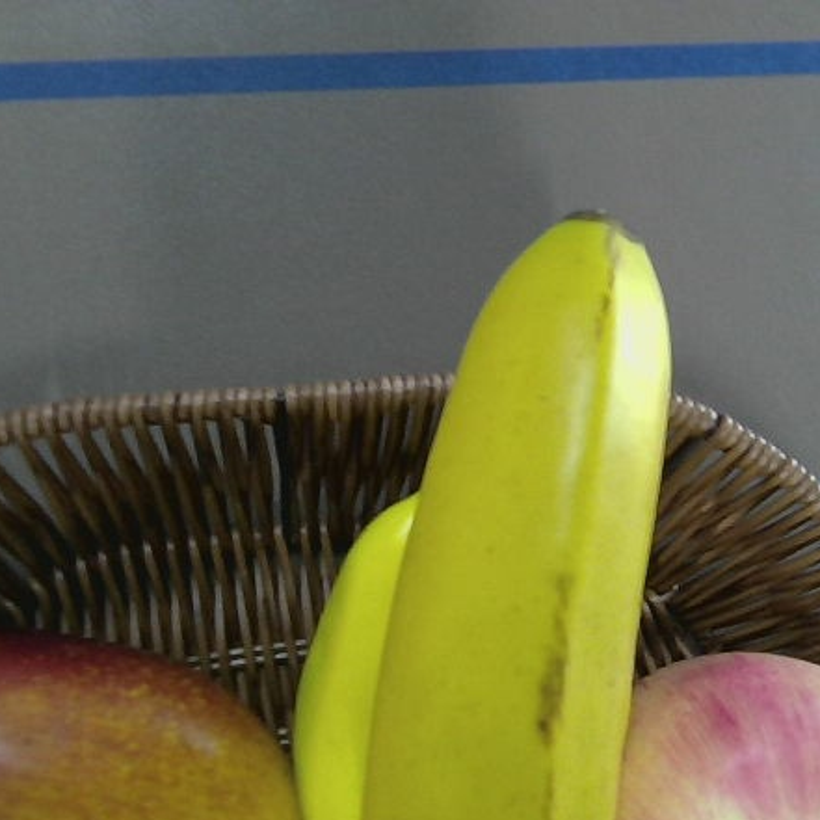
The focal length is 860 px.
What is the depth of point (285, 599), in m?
0.231
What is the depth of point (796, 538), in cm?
22.1
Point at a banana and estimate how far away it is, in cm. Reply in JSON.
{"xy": [529, 595], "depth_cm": 12.8}
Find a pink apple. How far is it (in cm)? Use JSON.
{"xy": [800, 780], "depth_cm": 17.3}
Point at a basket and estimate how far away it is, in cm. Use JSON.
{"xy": [93, 521], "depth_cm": 21.3}
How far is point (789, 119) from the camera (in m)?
0.265
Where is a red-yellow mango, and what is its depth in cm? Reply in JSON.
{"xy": [38, 765], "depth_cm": 16.9}
